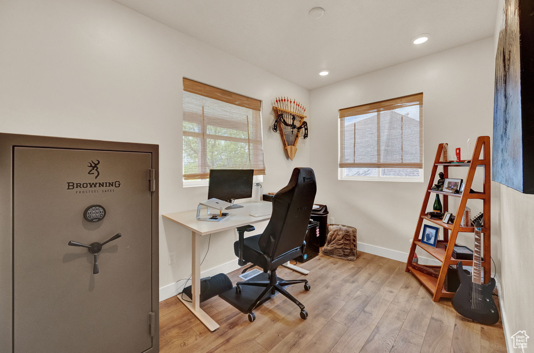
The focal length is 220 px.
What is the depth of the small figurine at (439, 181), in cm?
245.1
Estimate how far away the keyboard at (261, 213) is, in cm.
216.8
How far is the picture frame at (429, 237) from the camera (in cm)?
254.5
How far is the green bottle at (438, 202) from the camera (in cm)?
254.1
